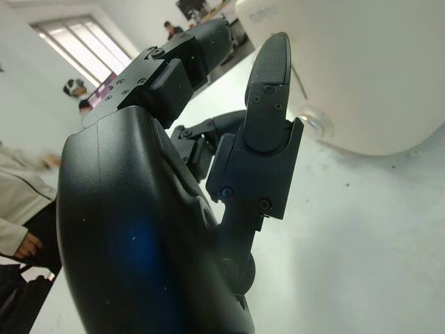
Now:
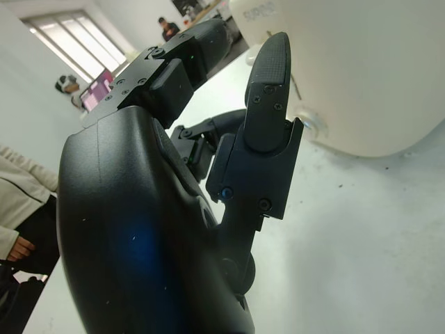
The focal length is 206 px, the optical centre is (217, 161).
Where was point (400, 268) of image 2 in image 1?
[407, 266]
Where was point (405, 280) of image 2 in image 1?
[412, 278]
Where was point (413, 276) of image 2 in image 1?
[420, 274]
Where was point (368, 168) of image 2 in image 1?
[375, 167]
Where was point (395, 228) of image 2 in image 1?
[402, 226]
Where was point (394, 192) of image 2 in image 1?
[401, 190]
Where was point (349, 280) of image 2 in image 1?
[355, 278]
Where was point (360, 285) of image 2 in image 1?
[367, 283]
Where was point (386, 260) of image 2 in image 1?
[393, 258]
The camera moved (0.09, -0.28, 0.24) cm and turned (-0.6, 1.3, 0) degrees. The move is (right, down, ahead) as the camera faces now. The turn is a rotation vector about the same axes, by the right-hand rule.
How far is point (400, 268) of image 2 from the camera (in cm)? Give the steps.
In image 1: (407, 266)
Lens distortion: too large to triangulate
Depth ≈ 11.8 cm
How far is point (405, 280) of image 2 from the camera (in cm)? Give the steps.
In image 1: (412, 278)
Lens distortion: too large to triangulate
Depth ≈ 11.3 cm
